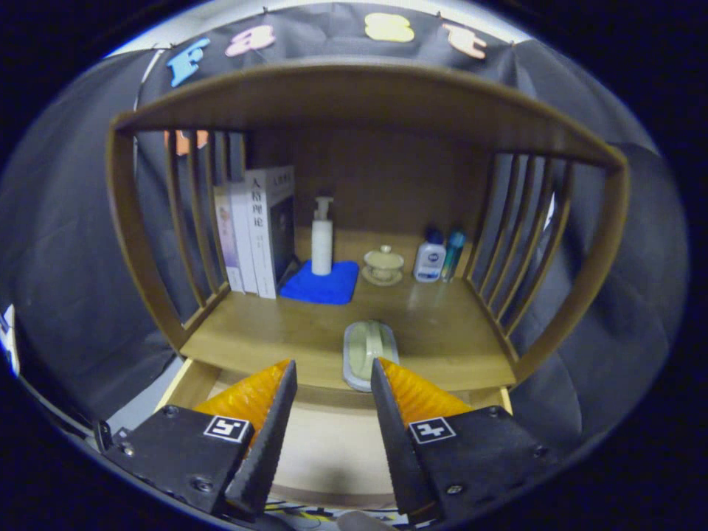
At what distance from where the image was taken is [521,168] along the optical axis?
1.027ft

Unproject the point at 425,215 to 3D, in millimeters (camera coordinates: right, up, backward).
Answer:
(156, 123, -489)

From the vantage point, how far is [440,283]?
52.7 centimetres

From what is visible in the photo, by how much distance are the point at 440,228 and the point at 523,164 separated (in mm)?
255

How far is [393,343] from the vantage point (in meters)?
0.307

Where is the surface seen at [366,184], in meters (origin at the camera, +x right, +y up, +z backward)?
(0.028, 0.193, -0.465)

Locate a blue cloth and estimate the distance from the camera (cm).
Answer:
[322, 284], 47.8 cm

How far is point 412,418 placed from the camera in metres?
0.076

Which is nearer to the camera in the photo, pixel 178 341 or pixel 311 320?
pixel 178 341

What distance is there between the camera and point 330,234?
0.488 metres

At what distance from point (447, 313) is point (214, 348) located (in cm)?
41.7

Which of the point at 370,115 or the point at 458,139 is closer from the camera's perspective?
the point at 370,115

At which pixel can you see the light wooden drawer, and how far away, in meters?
(333, 442), 0.268 meters

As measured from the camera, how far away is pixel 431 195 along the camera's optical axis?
46.5cm

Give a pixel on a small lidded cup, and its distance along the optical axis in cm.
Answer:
(383, 264), 47.8 cm

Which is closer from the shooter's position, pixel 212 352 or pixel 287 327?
pixel 212 352

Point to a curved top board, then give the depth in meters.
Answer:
(363, 96), 0.194 meters

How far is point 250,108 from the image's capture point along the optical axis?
217 mm

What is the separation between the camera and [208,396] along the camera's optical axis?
0.979 ft

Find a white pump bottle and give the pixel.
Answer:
(322, 240)

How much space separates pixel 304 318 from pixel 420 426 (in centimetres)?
35.0

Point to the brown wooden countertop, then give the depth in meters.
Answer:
(436, 332), 0.374 meters

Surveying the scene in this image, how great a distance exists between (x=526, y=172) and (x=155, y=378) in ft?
5.274
